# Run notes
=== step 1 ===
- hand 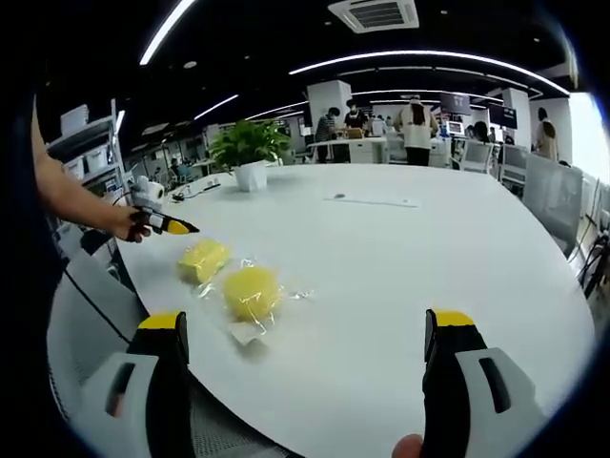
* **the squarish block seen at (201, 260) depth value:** 339 millimeters
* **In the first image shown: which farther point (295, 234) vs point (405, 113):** point (405, 113)
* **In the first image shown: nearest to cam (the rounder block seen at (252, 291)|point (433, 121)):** the rounder block seen at (252, 291)
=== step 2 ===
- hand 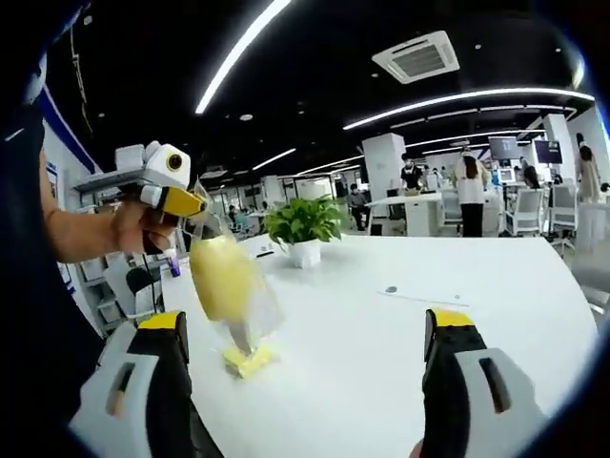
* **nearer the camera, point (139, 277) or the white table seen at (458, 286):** the white table seen at (458, 286)
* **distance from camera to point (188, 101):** 2210 millimeters
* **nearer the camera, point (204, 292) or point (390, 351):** point (204, 292)
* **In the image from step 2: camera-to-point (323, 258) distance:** 1040 millimeters
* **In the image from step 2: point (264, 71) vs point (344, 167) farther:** point (344, 167)
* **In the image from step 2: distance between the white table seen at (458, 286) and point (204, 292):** 672 millimeters
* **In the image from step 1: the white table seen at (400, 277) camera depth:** 282 millimeters
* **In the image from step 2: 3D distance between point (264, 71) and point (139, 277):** 2717 millimeters
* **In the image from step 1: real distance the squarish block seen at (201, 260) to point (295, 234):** 219 millimeters
